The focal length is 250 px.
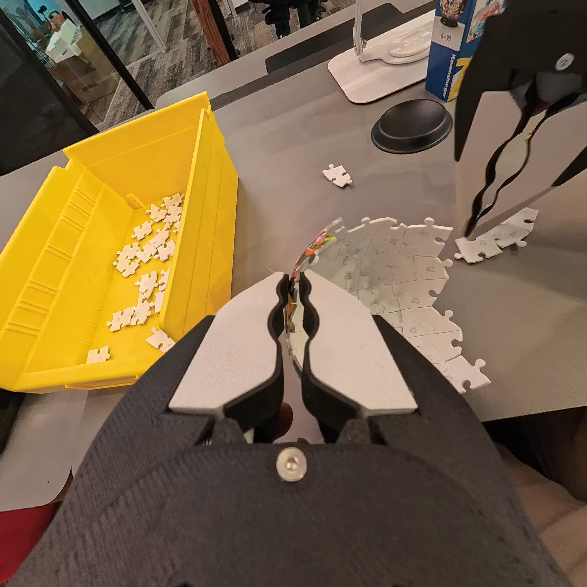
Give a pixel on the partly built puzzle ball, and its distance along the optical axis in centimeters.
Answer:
(397, 279), 19.1 centimeters

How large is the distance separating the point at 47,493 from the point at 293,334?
0.32 metres

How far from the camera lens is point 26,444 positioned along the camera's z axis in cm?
27.6

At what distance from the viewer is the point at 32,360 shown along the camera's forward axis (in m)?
0.24

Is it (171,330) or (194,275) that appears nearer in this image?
(171,330)

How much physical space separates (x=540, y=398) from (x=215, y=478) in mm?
216

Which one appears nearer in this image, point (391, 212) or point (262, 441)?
point (262, 441)

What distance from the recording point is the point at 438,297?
21.0cm

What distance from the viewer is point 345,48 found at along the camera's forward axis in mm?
436

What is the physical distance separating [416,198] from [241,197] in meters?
0.22

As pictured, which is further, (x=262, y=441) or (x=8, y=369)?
(x=8, y=369)

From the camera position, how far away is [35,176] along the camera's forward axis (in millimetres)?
589

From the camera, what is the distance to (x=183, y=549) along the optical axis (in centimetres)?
3.9

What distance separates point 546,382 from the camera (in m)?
0.17

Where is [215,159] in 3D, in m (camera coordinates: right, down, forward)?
(-0.088, -0.151, 0.278)

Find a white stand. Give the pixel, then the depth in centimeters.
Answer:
(374,73), 37.3 centimeters

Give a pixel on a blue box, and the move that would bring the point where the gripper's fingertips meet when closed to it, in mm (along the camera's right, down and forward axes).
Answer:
(444,57), offset (173, -260, 139)

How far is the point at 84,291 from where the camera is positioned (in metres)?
0.30

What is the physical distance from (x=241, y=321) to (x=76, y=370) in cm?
22.4

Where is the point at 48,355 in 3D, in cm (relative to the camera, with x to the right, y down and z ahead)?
(-25.6, 6.4, 25.7)

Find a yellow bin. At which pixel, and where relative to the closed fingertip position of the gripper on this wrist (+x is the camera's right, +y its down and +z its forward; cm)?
(203, 222), offset (-8.2, -5.5, 8.2)
